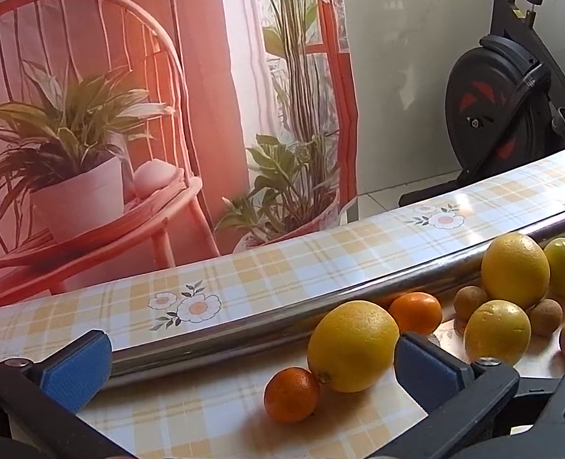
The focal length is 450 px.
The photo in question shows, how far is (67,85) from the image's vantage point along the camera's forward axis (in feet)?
1.64

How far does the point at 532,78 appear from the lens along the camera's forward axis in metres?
0.99

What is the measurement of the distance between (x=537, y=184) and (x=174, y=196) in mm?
525

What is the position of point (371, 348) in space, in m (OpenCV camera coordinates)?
(0.052, 0.069, 0.253)

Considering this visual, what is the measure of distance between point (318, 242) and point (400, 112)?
3.829ft

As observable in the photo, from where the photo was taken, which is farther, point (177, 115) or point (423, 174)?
point (423, 174)

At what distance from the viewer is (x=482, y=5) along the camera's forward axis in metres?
1.35

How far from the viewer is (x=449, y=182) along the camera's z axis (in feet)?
4.79

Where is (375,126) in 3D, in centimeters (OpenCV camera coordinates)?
(31.7, -34.5, 146.3)

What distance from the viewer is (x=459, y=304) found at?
0.31 metres

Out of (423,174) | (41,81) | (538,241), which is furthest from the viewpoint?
(423,174)

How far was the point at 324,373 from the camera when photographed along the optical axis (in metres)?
0.25

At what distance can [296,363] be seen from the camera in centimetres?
30.5

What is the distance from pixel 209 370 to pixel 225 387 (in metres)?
0.02

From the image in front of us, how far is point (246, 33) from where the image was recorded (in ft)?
2.40

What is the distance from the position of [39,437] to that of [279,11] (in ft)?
2.75

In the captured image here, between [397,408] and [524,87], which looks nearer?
[397,408]

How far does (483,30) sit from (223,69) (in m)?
1.17

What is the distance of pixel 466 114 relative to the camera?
4.288 ft

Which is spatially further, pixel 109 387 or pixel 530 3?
pixel 530 3

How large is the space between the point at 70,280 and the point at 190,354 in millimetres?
359

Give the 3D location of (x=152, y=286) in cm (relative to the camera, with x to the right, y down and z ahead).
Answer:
(-12.3, 5.5, 41.4)

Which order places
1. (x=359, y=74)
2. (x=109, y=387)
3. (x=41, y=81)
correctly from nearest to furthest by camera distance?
(x=109, y=387)
(x=41, y=81)
(x=359, y=74)
